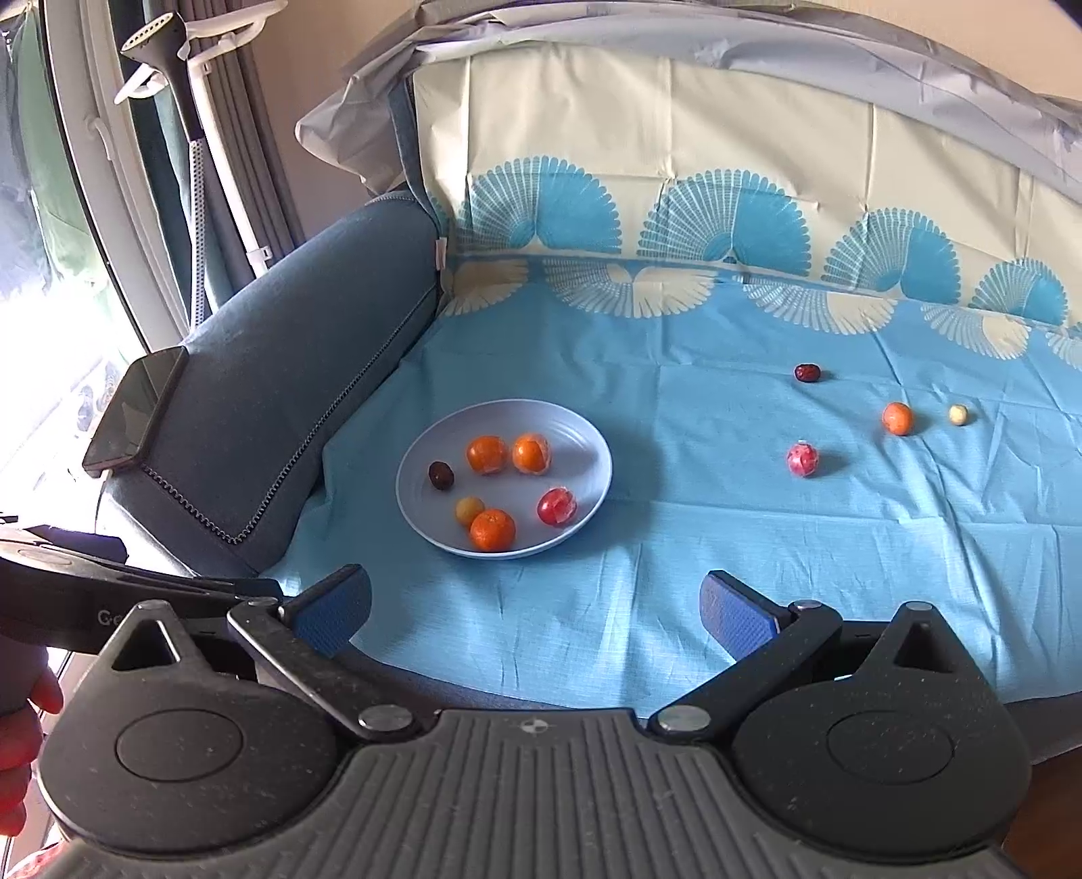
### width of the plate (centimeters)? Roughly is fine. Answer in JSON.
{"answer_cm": 20}

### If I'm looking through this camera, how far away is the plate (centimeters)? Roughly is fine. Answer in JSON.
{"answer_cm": 49}

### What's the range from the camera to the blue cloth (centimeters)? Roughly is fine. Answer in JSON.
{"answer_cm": 41}

